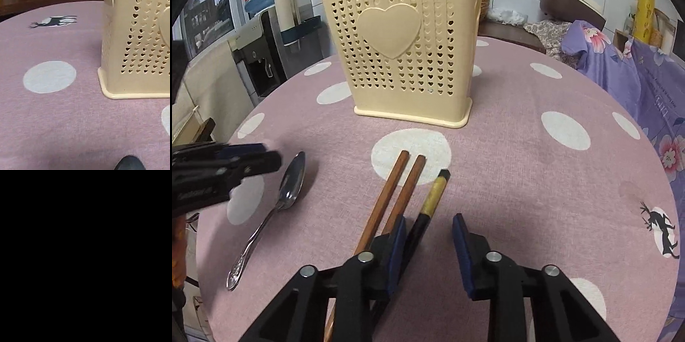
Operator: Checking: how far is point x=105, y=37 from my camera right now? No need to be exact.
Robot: Roughly 192mm
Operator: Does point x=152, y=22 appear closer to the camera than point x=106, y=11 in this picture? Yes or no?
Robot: Yes
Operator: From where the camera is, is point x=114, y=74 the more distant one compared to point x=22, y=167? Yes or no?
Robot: Yes
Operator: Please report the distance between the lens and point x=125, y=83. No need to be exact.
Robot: Roughly 198mm
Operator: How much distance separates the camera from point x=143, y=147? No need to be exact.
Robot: Roughly 161mm
